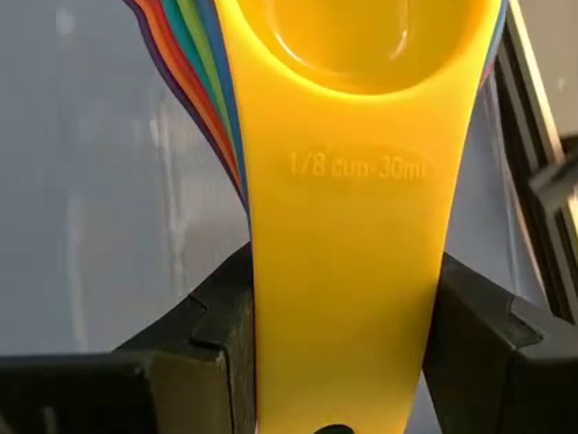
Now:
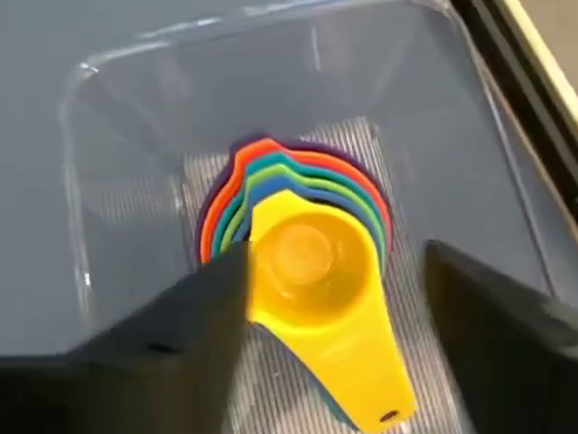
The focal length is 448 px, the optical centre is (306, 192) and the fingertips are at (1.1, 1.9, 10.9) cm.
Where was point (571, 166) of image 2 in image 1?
[529, 151]
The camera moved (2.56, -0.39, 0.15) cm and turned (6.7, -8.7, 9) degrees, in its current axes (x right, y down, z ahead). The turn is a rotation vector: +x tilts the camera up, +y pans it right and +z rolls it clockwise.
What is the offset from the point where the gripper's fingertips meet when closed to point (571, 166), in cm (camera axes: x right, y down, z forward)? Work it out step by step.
Match in image 1: (529, 151)
Lens distortion: small
Without the rotation = (529, 151) rotated by (-6.7, 8.7, -9) degrees = (613, 159)
Shift in x = 613 - 571 = 42 px
Pixels from centre = 613 - 306 = 307 px
Depth = (focal length × move right - pixels from centre × move ahead) / shift = (448 × 2.56 - 307 × 0.15) / 42 = (1146.88 - 46.05) / 42 = 1100.83 / 42 = 26.2 cm
Right of the camera ≈ 15.7 cm
Down from the camera ≈ -1.6 cm
Offset = (right, down, depth) - fingertips = (15.7, -1.6, 26.2) - (1.1, 1.9, 10.9) = (14.6, -3.5, 15.3) cm
Would closing now pinch that exact spot? no
